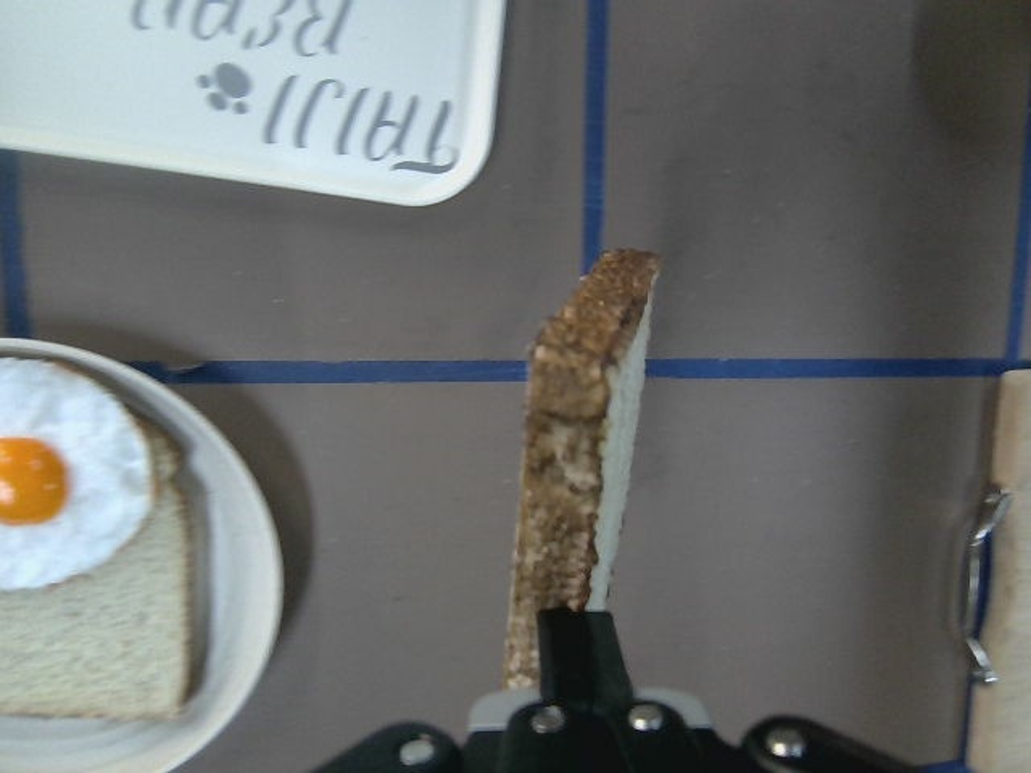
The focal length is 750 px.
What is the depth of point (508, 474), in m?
0.356
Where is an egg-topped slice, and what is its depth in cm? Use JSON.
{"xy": [76, 475], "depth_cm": 29.2}
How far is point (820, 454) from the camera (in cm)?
38.8
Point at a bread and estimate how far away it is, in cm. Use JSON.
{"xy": [585, 385], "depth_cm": 15.2}
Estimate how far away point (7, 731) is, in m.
0.320
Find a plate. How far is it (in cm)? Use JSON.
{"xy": [242, 562], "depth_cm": 32.5}
